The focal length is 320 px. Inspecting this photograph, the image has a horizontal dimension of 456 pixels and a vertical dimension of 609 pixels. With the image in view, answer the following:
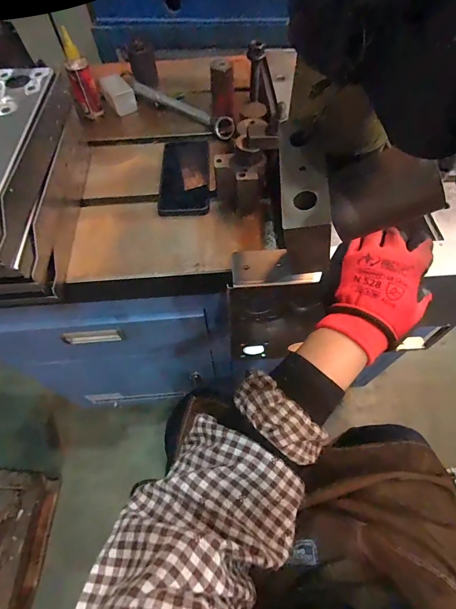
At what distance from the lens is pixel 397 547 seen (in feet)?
1.360

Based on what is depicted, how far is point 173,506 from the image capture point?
0.231 metres

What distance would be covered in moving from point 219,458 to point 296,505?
0.213 ft

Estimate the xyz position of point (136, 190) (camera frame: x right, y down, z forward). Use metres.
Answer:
(-0.152, -0.189, 0.533)

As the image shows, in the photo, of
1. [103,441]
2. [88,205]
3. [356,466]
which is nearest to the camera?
[88,205]

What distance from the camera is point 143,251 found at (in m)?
0.462

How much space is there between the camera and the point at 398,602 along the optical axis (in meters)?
0.321

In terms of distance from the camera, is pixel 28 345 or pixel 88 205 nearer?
pixel 88 205

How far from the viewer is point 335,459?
61.5cm

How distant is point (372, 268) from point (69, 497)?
1107mm

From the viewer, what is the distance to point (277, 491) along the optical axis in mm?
235

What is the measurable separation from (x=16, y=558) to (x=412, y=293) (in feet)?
3.447

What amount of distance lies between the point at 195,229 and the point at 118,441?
86.1 centimetres

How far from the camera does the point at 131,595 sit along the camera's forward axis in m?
0.164

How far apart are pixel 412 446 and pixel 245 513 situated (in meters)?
0.468

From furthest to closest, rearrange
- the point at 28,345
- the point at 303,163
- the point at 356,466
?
the point at 28,345 > the point at 356,466 > the point at 303,163

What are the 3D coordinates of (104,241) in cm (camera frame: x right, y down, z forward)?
(-18.1, -9.2, 47.3)

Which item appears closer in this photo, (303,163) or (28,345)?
(303,163)

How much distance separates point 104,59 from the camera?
41.65 inches

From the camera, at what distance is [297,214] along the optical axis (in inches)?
6.09

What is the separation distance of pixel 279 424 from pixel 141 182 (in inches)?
17.91

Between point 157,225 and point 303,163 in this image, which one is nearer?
point 303,163

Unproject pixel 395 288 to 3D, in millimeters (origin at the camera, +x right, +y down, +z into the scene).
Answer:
(146, -14, 282)
